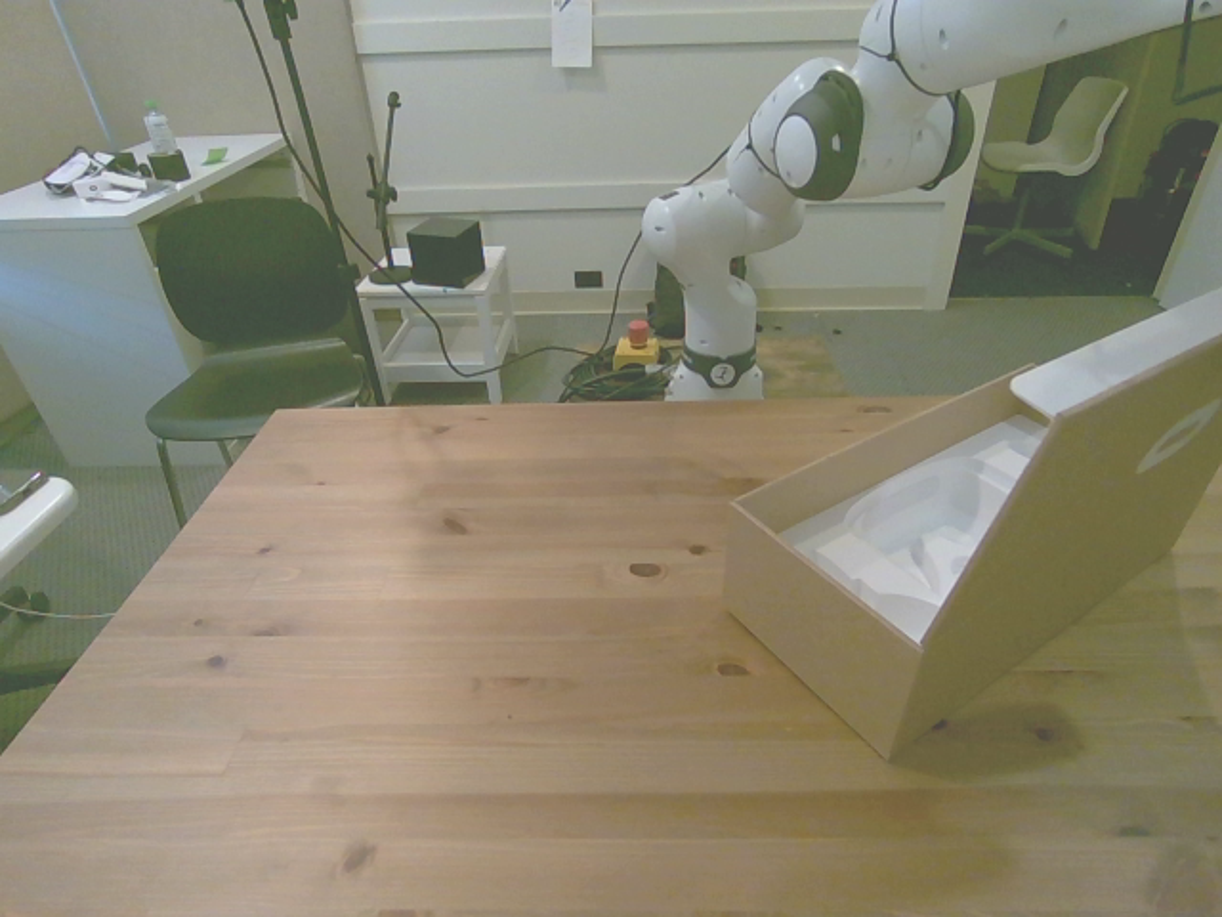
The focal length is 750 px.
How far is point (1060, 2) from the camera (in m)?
0.57
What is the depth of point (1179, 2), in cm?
55.5
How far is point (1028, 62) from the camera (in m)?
0.61
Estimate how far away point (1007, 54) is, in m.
0.60
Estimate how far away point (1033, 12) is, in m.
0.57
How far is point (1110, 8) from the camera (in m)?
0.57
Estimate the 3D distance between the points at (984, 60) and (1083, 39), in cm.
7.0
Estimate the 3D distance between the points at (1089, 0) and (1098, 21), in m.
0.02
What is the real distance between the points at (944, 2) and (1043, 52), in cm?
8.8
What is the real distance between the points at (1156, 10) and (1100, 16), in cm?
3.7
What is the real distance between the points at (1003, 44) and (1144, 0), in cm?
9.8
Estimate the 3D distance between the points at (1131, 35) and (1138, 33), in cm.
0.5
